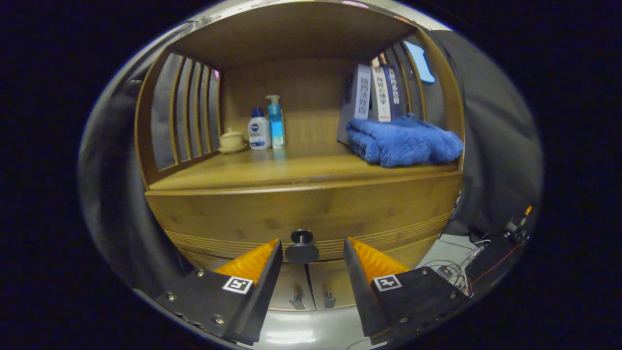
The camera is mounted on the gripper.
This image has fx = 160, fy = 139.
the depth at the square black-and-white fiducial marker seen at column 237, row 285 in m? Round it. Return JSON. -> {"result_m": 0.06}
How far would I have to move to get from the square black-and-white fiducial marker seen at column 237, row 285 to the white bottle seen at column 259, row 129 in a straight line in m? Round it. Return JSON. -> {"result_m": 0.41}
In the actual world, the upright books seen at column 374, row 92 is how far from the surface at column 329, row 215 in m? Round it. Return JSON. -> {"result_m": 0.34}
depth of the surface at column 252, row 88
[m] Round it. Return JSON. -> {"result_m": 0.41}
